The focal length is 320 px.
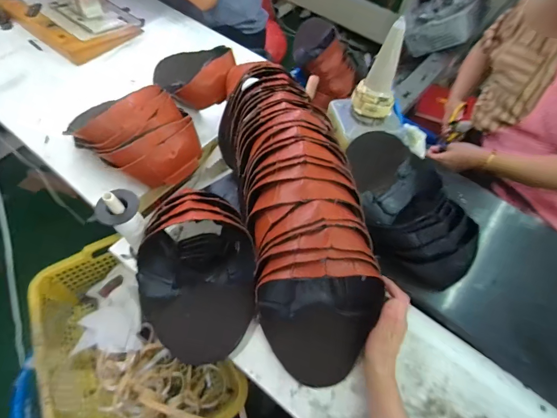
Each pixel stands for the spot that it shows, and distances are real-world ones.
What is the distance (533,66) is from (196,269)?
2.987 ft

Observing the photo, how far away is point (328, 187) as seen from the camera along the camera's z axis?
18.06 inches

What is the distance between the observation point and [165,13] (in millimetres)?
934

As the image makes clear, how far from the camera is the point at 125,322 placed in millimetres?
759

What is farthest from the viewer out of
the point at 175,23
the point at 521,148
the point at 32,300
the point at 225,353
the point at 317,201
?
the point at 175,23

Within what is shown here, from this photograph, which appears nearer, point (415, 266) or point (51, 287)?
point (415, 266)

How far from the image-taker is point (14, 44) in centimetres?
80.2

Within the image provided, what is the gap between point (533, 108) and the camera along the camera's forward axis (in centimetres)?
76.0

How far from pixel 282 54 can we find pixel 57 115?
1.553 meters

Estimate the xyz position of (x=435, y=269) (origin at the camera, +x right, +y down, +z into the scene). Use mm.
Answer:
(278, 107, 560)

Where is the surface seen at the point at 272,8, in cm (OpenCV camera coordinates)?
(-4.3, -138.5, 218.7)

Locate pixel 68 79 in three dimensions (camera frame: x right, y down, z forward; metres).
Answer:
(-0.489, -0.302, 0.737)

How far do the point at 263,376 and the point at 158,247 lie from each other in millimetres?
264

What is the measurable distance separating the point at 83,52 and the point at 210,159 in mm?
453

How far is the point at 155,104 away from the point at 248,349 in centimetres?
44.3

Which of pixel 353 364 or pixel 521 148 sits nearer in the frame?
pixel 353 364

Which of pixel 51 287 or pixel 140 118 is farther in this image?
pixel 51 287

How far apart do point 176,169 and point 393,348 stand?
462mm

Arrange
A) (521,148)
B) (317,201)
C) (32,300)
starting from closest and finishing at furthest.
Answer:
1. (317,201)
2. (32,300)
3. (521,148)

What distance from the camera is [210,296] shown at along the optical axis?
1.703ft

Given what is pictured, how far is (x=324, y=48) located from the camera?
1241 millimetres

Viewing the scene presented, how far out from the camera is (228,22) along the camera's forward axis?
102.6cm

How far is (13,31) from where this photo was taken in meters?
0.816
